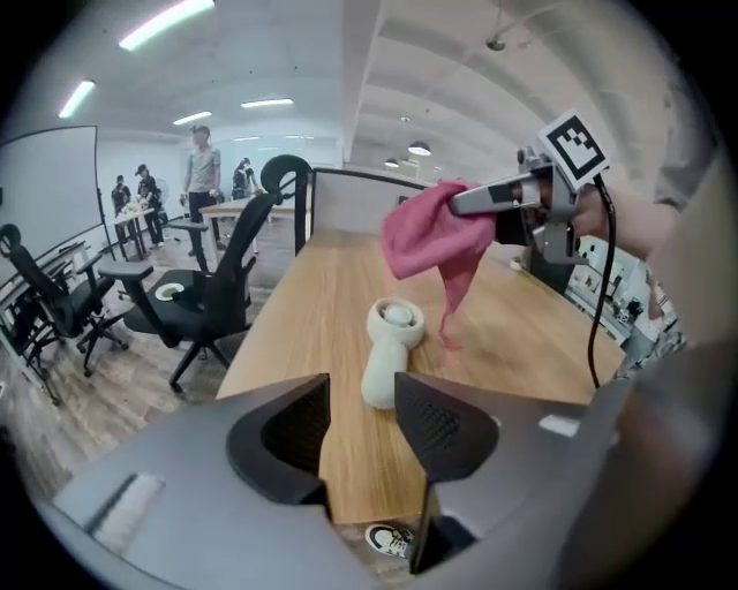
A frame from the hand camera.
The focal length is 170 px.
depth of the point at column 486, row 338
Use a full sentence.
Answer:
Measured from the camera, the point at column 486, row 338 is 26.8 centimetres away.
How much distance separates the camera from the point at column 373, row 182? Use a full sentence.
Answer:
In camera coordinates, the point at column 373, row 182 has a depth of 66.4 centimetres.
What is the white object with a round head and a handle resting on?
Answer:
It is resting on the wooden table.
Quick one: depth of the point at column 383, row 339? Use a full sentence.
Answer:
Seen from the camera, the point at column 383, row 339 lies at a depth of 20.2 centimetres.
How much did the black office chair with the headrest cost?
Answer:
The photo can't tell us how much the chair cost.
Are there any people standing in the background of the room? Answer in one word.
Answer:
Yes
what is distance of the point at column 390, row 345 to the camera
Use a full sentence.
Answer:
The distance between the lens and the point at column 390, row 345 is 18.9 centimetres.
